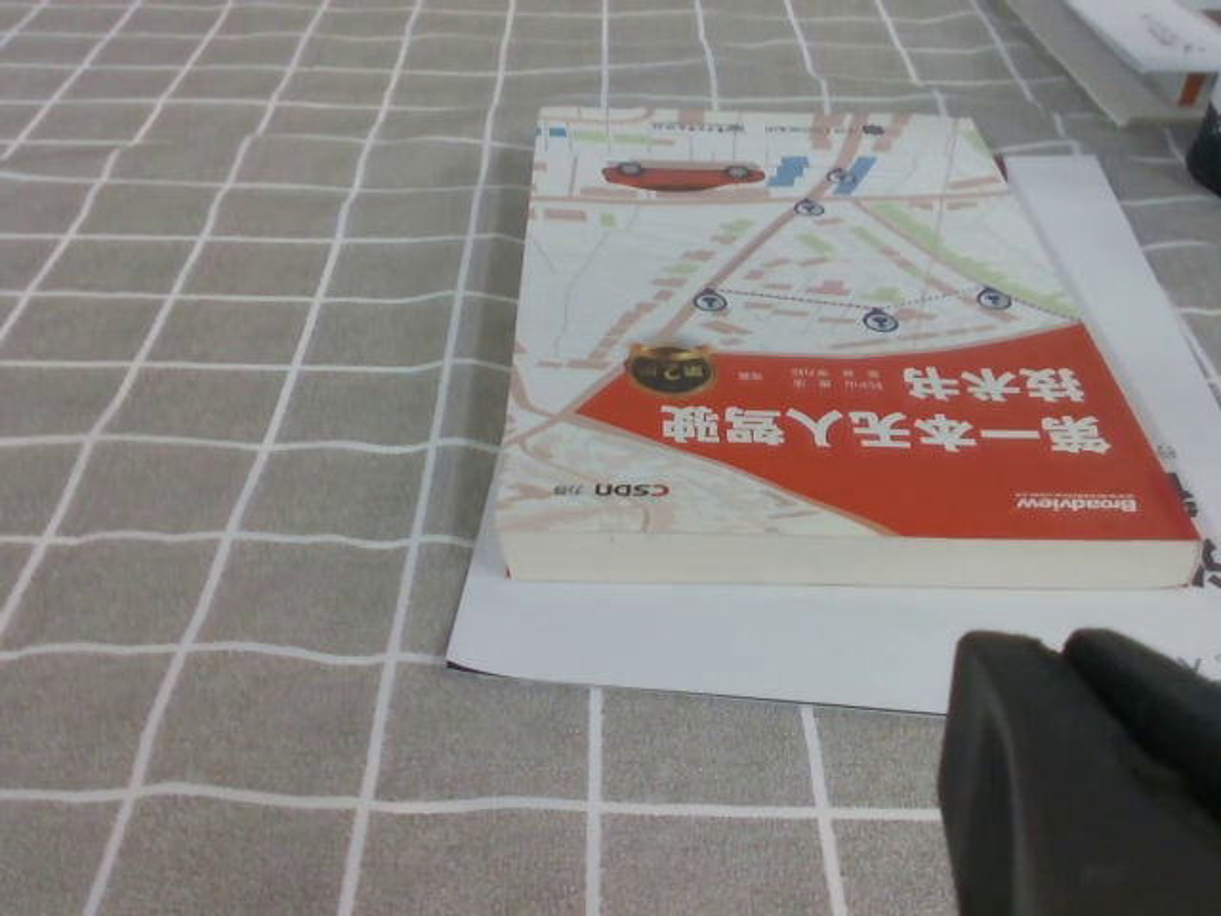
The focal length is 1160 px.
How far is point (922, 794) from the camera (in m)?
0.249
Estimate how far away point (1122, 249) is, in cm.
40.4
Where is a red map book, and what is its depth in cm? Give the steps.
Position in the image: (807, 361)
Endpoints: (518, 344), (1100, 353)
Apparent span = sqrt((1100 - 518)**2 + (353 - 344)**2) = 582 px
Actual span ~ 16.8 cm
Distance from the camera = focal length * actual span / apparent span = 1160 * 16.8 / 582 = 33.5 cm
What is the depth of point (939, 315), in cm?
35.1
